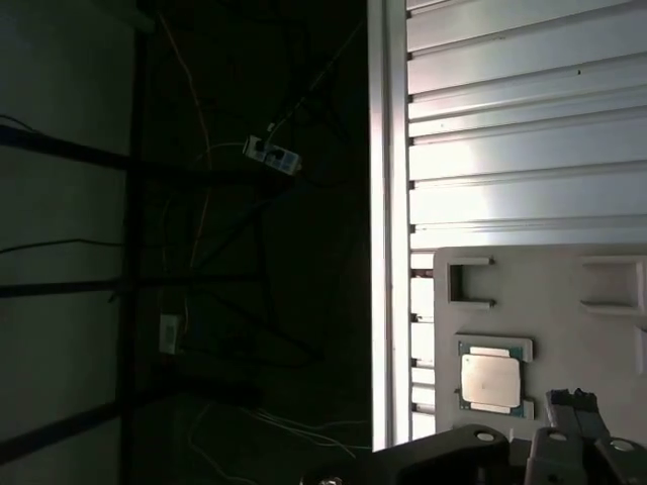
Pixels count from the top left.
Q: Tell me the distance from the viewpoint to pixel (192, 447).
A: 1.33 m
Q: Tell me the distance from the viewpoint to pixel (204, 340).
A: 1.32 m
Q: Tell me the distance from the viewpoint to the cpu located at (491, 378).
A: 0.29 m
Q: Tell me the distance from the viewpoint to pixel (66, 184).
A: 1.32 m
